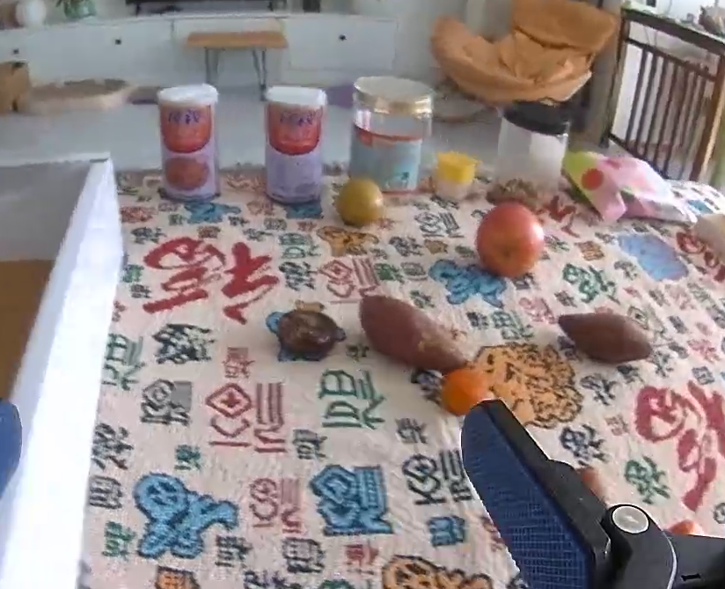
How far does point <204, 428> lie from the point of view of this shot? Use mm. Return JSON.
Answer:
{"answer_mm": 338}
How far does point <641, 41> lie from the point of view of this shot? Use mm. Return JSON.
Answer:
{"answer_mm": 2165}
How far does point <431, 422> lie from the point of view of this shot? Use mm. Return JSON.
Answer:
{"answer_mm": 370}
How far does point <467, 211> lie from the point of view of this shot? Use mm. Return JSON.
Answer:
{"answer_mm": 632}
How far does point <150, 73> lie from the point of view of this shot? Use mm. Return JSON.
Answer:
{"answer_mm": 2569}
